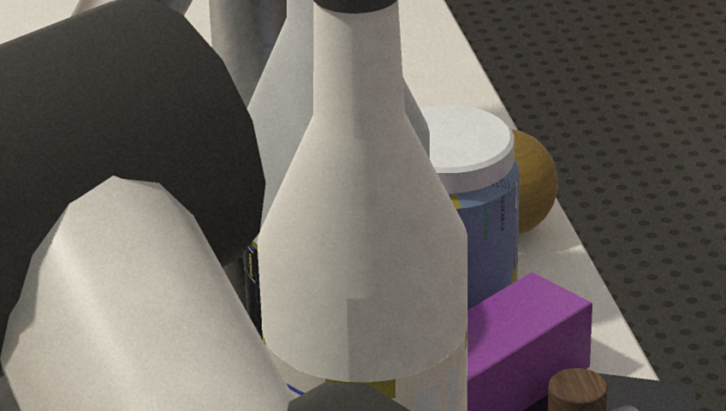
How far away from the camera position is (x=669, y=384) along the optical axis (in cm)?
98.6

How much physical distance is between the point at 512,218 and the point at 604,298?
3.10 inches

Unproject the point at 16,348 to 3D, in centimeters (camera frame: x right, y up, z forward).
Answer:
(-9.5, -3.9, 57.1)

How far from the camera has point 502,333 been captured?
957 millimetres

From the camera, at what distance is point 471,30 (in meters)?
3.299

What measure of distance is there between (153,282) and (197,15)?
30.77 inches

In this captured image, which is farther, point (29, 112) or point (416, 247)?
point (416, 247)

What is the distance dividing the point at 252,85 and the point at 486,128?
0.145 metres

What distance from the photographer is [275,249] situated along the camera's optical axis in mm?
737

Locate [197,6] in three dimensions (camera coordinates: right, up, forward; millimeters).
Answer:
(-107, 128, 1343)

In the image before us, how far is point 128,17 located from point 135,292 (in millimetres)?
99

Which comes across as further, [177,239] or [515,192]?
[515,192]

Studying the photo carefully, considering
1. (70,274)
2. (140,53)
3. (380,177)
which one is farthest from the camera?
(380,177)

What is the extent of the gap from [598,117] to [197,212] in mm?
2479

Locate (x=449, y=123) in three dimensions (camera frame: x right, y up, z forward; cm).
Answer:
(4.2, 3.9, 100.8)

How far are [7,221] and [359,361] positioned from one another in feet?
0.660

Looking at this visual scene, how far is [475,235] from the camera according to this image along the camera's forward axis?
3.245 feet

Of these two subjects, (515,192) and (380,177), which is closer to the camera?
(380,177)

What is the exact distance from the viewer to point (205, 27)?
1317mm

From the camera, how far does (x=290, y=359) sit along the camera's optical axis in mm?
749

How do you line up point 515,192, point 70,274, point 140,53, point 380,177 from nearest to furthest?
1. point 70,274
2. point 140,53
3. point 380,177
4. point 515,192

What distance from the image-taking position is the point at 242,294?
36.16 inches

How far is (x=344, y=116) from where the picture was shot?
2.331 feet
